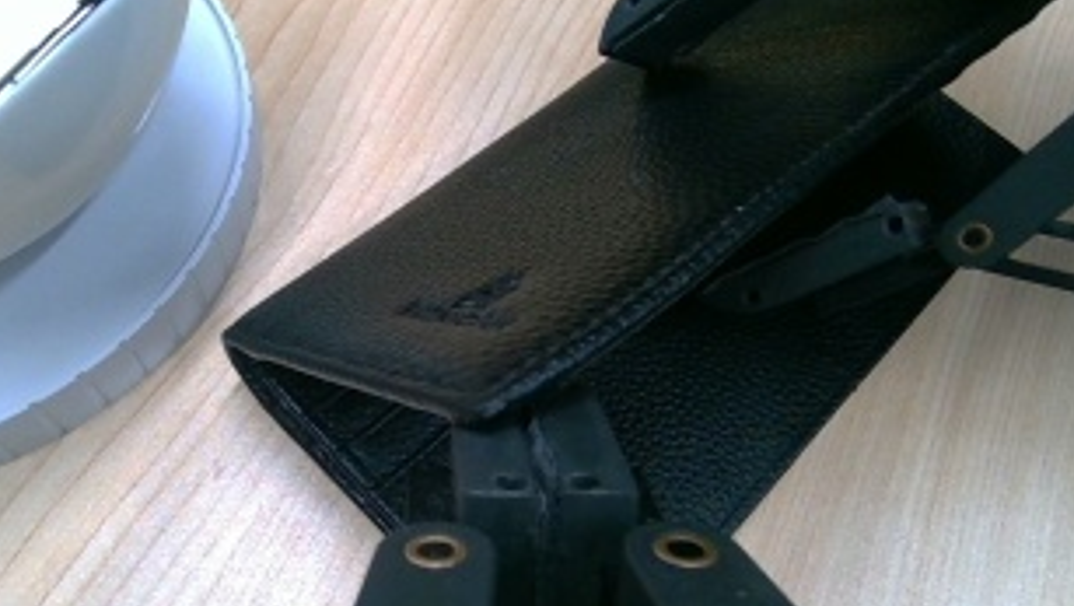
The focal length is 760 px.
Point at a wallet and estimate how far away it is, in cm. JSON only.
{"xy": [512, 295], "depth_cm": 11.1}
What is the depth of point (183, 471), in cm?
15.6
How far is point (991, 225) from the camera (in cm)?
11.5
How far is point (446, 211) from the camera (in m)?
0.161
